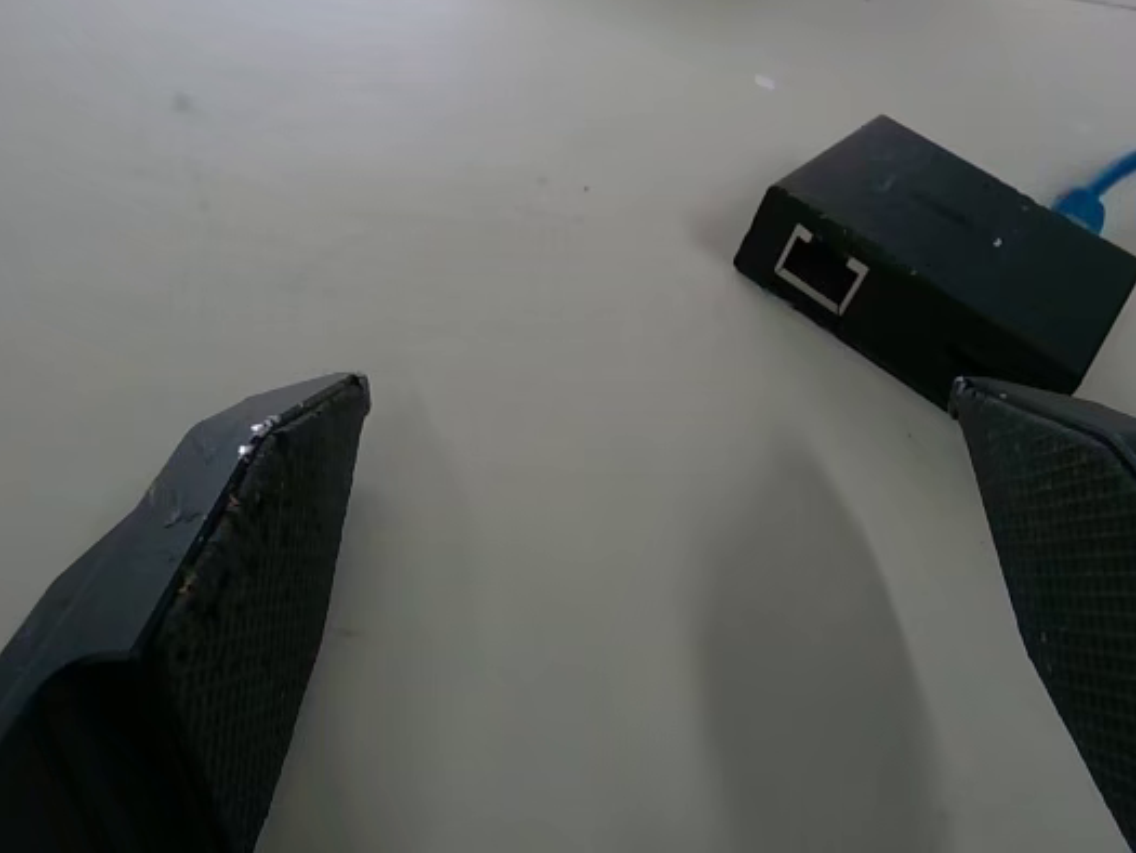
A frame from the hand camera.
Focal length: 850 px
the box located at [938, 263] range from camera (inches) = 5.4
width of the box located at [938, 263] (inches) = 2.2
